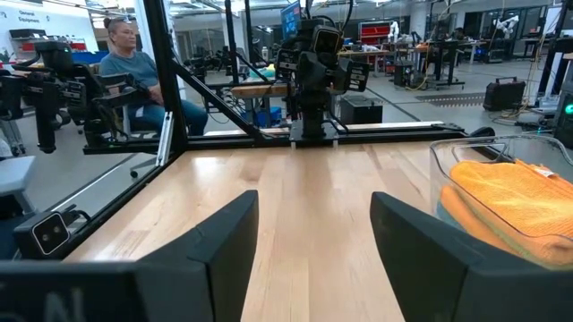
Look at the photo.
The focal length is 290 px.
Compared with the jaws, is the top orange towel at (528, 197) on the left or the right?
right

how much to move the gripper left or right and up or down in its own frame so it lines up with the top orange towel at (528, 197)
right: 9.4 in and down: 3.3 in

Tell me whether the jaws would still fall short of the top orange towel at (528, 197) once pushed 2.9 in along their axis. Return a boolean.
true

